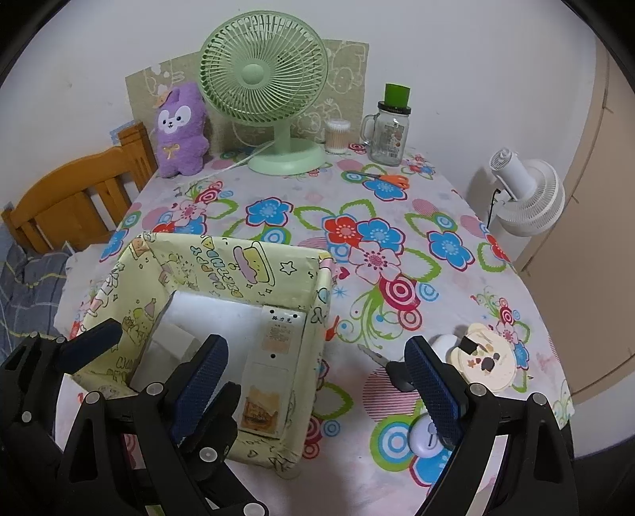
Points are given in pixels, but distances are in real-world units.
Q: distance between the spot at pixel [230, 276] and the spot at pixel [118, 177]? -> Estimated: 0.632 meters.
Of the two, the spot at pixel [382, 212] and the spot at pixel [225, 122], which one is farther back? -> The spot at pixel [225, 122] is more distant.
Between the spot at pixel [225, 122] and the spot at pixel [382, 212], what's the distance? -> Estimated: 0.439 meters.
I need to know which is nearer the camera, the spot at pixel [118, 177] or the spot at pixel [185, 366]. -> The nearer one is the spot at pixel [185, 366].
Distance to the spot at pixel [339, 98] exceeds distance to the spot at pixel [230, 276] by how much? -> by 0.268 meters
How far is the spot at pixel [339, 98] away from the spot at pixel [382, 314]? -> They're about 0.521 meters apart.
